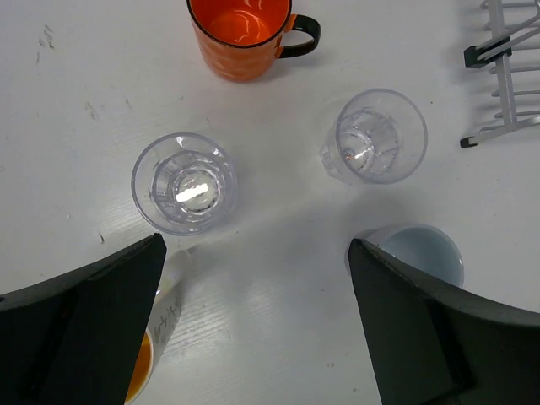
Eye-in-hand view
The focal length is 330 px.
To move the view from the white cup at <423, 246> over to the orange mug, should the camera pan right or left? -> Left
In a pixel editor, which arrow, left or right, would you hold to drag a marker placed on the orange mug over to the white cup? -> Right
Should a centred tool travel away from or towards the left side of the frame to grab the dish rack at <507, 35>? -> Away from
